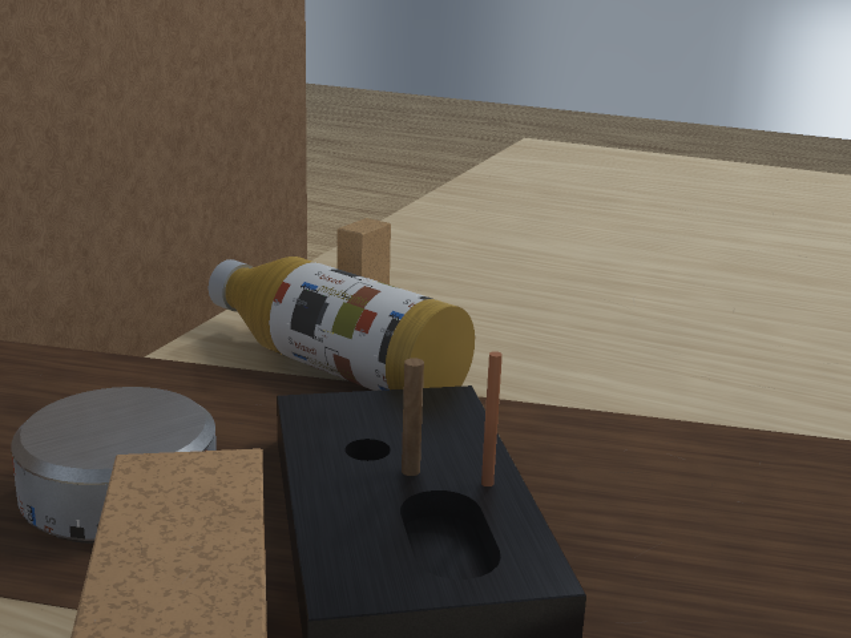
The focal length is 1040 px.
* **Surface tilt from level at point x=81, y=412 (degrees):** 0
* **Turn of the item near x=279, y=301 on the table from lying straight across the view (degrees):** 39
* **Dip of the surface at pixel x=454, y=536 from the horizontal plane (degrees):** 0
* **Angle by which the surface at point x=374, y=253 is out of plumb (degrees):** 0
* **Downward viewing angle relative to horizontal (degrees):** 21
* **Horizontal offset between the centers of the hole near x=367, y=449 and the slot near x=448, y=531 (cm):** 7.2
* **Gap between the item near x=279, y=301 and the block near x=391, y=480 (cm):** 0.7
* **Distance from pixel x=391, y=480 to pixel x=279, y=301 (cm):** 17.5
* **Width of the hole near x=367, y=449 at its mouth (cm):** 2.0
